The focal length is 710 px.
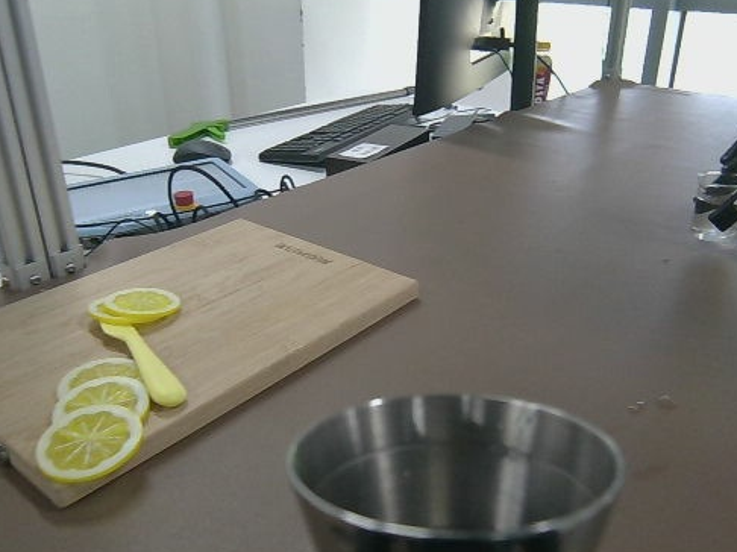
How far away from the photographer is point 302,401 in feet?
1.587

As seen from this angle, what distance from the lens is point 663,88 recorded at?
1384 mm

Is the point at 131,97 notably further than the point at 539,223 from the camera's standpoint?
Yes

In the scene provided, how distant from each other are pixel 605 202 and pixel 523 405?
757 mm

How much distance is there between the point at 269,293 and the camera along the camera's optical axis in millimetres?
592

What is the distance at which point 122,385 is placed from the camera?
18.08 inches

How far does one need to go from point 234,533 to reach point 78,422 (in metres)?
0.123

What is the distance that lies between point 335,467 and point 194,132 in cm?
144.9

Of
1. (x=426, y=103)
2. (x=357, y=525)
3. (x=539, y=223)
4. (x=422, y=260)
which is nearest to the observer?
(x=357, y=525)

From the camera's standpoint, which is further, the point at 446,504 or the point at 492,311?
the point at 492,311

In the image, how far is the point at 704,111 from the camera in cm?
121.2

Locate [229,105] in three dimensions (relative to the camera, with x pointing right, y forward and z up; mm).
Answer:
(-547, 2818, 673)

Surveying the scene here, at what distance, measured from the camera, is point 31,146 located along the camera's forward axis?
606mm

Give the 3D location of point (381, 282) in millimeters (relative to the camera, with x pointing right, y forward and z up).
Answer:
(11, 610, -6)

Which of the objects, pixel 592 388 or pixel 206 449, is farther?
pixel 592 388

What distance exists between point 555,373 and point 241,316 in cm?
24.4

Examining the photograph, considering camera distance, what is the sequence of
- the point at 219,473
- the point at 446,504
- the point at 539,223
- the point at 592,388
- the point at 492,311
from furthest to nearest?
1. the point at 539,223
2. the point at 492,311
3. the point at 592,388
4. the point at 219,473
5. the point at 446,504

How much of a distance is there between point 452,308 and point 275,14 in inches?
86.50

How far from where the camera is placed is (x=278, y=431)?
45.5 cm

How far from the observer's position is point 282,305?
1.880ft

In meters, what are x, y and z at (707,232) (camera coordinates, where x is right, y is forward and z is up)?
(0.352, 0.726, 0.045)

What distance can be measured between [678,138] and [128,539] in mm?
970

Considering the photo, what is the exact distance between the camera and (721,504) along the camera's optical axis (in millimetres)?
388
